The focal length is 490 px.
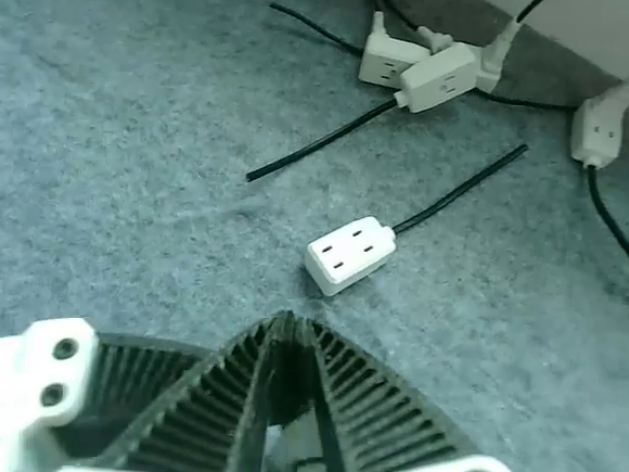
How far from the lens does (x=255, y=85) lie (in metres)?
0.317

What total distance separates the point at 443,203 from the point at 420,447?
22.9 cm

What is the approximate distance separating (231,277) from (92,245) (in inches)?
2.96

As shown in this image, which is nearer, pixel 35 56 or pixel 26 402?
pixel 26 402

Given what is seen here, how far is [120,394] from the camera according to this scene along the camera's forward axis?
11.8 centimetres

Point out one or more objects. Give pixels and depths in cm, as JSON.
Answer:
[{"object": "loose white outlet socket", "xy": [350, 256], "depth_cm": 25.0}]

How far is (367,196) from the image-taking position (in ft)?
0.969

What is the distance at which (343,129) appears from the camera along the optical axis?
308mm

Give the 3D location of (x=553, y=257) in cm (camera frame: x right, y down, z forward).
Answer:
(14.6, 1.3, 29.4)

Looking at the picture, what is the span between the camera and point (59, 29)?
31.8cm

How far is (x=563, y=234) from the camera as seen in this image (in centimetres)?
30.1

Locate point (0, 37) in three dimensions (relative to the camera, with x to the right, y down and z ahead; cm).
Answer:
(-19.6, -12.4, 31.1)

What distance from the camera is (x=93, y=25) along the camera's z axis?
32.2cm

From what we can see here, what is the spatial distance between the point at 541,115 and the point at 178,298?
26.7 centimetres

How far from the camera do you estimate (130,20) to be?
0.327 m

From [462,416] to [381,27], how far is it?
24.0 centimetres

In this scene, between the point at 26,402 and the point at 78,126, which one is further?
the point at 78,126
